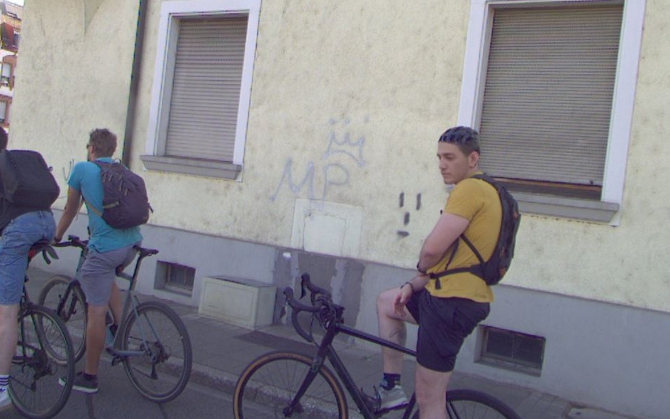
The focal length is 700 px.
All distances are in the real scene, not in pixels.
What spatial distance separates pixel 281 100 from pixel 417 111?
164cm

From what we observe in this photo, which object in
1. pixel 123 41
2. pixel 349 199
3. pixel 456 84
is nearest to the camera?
pixel 456 84

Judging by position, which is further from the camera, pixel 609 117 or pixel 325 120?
pixel 325 120

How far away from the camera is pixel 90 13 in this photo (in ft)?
30.4

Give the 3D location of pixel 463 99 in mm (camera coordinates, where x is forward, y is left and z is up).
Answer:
(6930, -1243, 1034)

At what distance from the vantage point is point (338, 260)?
7420mm

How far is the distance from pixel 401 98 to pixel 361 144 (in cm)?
63

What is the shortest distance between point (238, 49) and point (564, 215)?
13.8ft

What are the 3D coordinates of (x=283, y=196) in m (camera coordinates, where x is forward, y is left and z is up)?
(7.83, 0.59, 0.15)

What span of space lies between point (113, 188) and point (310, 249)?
10.1 ft

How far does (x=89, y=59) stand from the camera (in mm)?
9315

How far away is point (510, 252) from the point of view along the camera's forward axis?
356cm

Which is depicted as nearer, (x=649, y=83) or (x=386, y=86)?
(x=649, y=83)

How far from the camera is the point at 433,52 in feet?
23.3

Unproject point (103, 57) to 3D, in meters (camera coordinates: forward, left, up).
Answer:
(9.17, 3.11, 1.97)

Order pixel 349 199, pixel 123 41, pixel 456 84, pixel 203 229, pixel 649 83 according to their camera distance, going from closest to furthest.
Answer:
1. pixel 649 83
2. pixel 456 84
3. pixel 349 199
4. pixel 203 229
5. pixel 123 41

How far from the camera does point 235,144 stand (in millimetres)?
8271

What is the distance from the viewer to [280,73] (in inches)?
311

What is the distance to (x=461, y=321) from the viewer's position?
11.5ft

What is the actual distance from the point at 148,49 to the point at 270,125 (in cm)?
216

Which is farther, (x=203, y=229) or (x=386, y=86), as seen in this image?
(x=203, y=229)

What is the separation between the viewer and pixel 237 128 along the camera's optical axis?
8191mm

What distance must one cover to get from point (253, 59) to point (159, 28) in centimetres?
155
